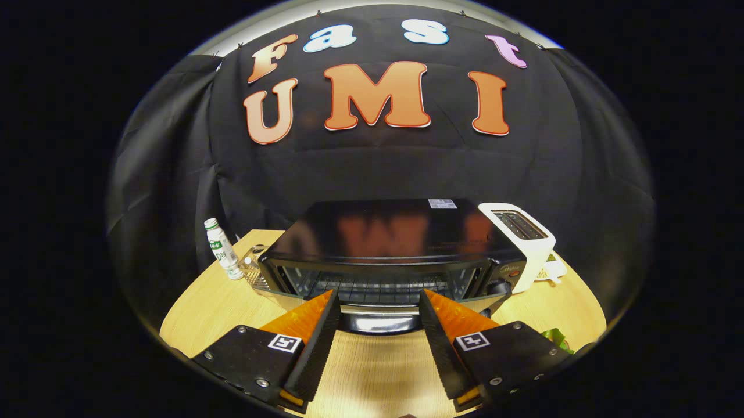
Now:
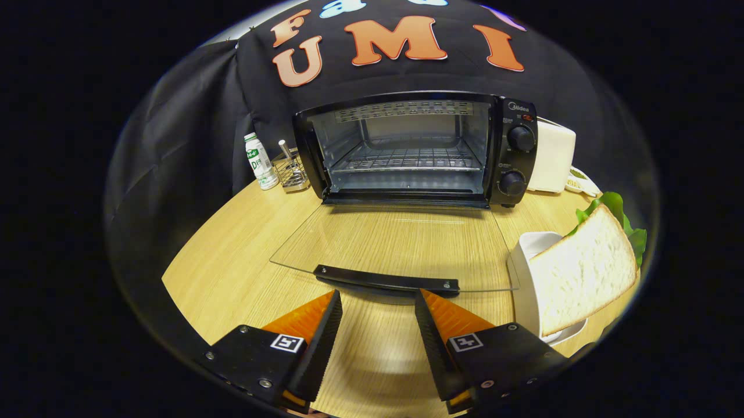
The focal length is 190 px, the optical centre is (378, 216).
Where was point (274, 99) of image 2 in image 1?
[241, 152]
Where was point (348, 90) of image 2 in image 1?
[317, 160]
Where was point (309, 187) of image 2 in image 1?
[277, 295]
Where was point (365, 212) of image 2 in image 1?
[343, 339]
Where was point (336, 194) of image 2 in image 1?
hidden
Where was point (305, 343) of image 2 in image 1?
on the gripper
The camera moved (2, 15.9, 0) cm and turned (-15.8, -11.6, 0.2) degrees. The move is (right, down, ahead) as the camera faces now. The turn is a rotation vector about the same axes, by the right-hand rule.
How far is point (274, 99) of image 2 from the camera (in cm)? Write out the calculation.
Match in image 1: (241, 152)
Lens distortion: too large to triangulate
Depth by eye ≈ 62.4 cm
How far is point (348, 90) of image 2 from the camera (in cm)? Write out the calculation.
Match in image 1: (317, 160)
Lens distortion: too large to triangulate
Depth by eye ≈ 56.2 cm
